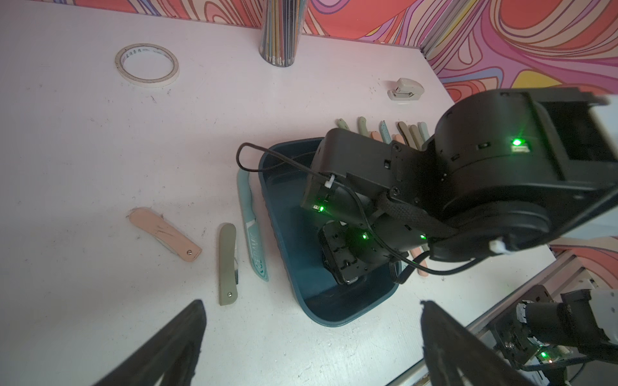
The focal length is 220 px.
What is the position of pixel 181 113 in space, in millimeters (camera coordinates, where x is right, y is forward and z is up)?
(-215, 365, 125)

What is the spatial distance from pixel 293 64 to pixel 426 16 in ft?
1.66

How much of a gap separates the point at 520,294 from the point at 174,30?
0.85 meters

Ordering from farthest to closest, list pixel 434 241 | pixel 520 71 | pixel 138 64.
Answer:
pixel 520 71 > pixel 138 64 > pixel 434 241

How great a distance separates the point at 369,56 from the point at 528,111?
601 mm

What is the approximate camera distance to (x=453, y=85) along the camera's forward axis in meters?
0.72

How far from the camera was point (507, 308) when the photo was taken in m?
0.40

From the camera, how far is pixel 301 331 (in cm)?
29.2

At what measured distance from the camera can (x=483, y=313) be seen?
1.282 feet

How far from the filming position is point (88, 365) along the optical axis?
0.22 m

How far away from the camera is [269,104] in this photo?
432 mm

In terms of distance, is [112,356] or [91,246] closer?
[112,356]

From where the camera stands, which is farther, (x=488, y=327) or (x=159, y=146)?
(x=488, y=327)

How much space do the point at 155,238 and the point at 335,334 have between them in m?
0.27

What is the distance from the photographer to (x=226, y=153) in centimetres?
36.2

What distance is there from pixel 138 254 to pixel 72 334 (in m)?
0.09

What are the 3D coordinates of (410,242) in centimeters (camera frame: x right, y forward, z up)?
(8.6, 18.4, -3.9)

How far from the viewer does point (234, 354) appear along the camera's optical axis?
0.26 m

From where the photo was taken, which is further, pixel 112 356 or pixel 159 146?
pixel 159 146

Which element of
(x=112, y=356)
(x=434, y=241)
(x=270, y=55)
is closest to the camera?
(x=434, y=241)

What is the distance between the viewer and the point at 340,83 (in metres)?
0.53

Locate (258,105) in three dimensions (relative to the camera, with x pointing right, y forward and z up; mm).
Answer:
(-100, 422, 161)

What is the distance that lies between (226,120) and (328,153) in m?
0.30
